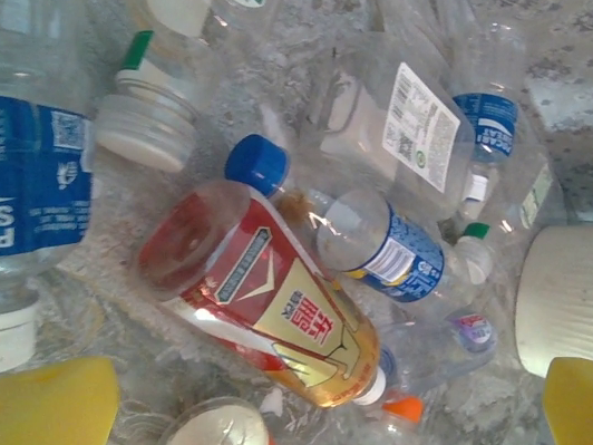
(1) Camera's view: is leftward or rightward the way to push the blue label at (x=409, y=268) so it ends up touching the red-and-gold label at (x=262, y=296)?
Solution: leftward
(2) Scanning this image left to right, as in English, would you reach the blue label at (x=409, y=268) after or before the centre?
Solution: after
